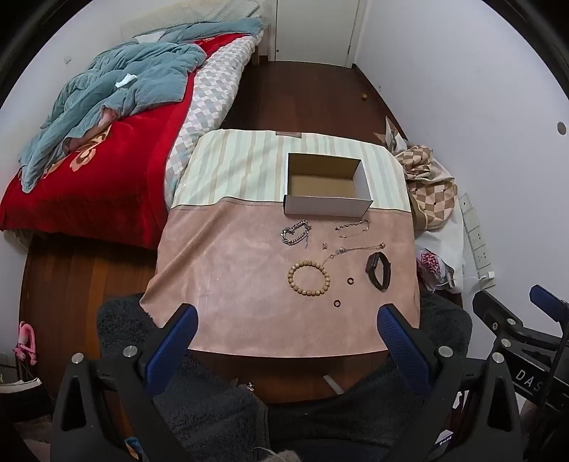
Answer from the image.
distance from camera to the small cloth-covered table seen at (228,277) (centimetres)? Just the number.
40.7
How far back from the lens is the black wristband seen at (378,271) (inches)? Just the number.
16.9
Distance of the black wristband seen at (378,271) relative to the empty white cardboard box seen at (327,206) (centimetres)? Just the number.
17.4
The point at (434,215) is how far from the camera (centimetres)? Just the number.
76.1
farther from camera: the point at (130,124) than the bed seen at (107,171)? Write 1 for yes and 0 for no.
1
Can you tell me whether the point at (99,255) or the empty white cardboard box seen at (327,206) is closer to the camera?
empty white cardboard box seen at (327,206)
